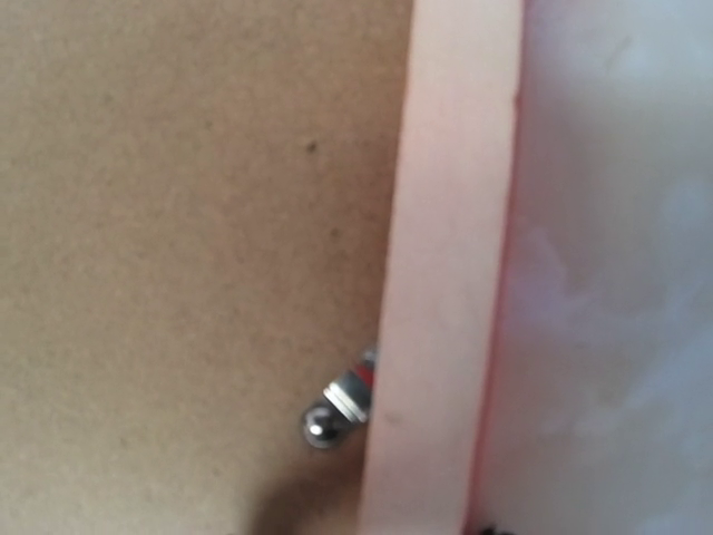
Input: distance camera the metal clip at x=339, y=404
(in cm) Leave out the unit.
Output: 9.9
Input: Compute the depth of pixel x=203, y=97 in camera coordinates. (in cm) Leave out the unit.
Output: 11.2
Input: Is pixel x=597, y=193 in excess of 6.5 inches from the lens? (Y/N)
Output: N
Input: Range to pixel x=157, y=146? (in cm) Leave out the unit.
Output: 11.5
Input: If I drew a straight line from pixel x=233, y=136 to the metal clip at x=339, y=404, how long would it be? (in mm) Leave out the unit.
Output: 55
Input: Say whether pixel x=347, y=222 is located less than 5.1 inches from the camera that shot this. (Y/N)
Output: Y
